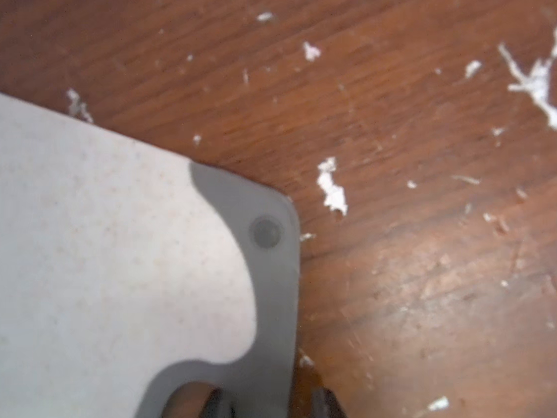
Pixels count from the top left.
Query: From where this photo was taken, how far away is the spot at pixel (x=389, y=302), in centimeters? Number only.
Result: 9.3
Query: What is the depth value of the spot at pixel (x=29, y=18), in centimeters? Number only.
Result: 8.2
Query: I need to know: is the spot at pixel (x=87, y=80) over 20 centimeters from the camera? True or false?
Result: False.
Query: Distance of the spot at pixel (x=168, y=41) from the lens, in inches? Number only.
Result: 3.3
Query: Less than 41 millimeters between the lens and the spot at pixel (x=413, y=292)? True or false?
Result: False.
